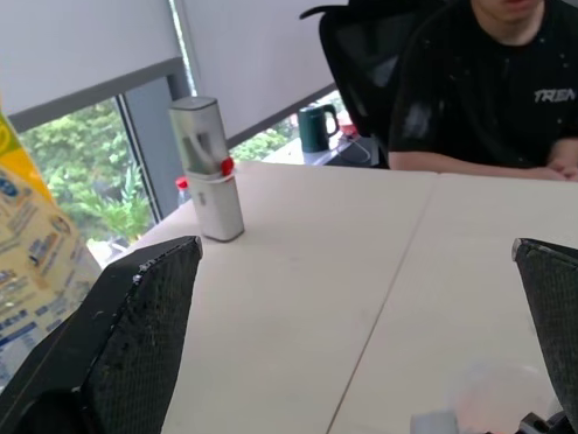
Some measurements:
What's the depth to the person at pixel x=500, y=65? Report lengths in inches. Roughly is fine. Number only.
35

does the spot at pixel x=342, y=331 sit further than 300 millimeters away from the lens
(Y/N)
Y

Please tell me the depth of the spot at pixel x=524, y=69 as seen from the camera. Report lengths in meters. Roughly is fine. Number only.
0.88

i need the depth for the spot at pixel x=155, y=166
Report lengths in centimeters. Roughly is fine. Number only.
113

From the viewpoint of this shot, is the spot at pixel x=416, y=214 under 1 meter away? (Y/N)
Y

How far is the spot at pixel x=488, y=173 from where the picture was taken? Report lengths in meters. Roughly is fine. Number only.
0.86

